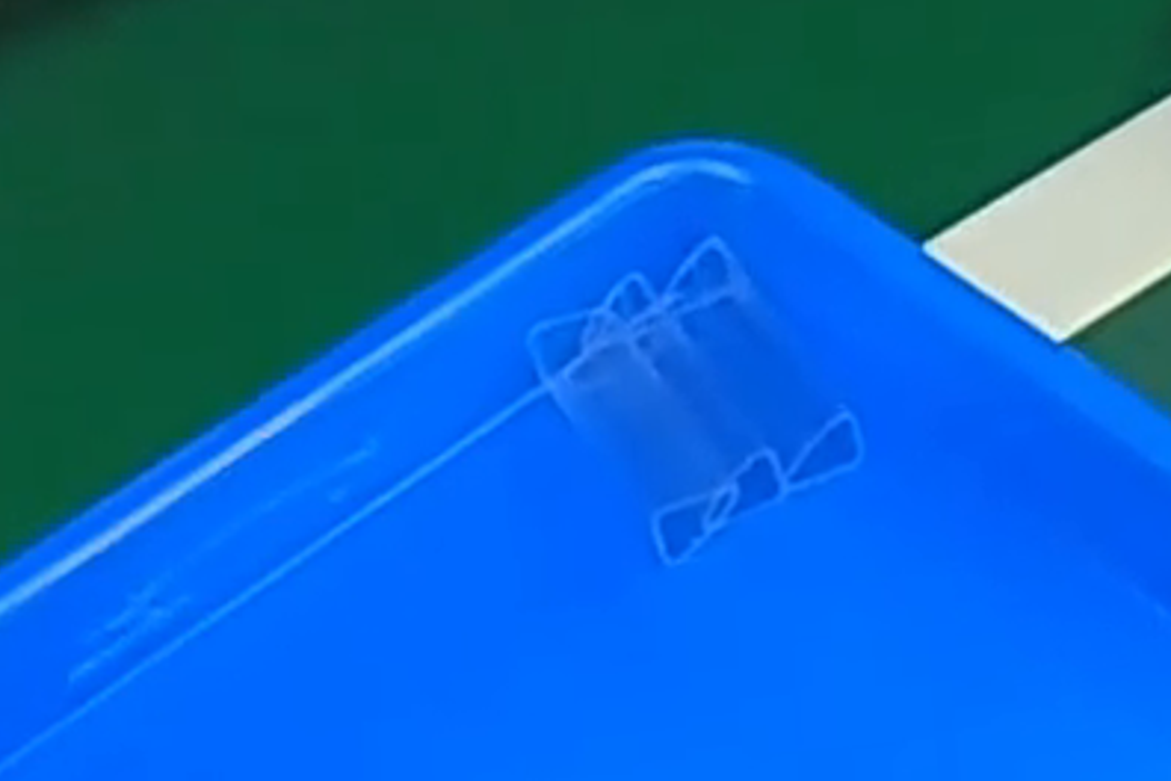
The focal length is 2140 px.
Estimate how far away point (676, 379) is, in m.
0.424
